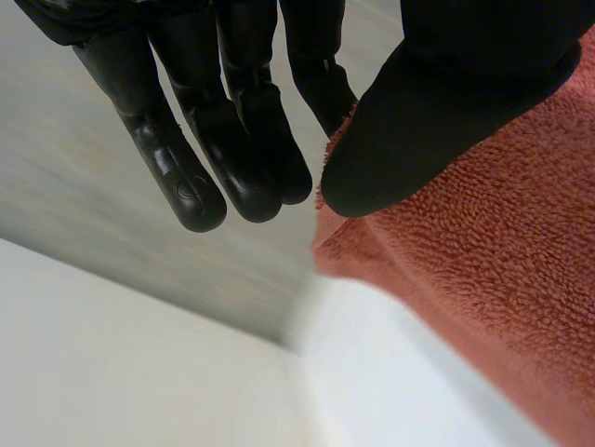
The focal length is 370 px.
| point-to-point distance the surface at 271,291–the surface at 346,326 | 19 cm. |
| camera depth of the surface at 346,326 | 49 cm. |
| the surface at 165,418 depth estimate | 38 cm. |
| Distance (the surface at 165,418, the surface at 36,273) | 30 cm. |
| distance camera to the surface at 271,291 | 64 cm. |
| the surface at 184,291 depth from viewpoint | 61 cm. |
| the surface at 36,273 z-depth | 52 cm. |
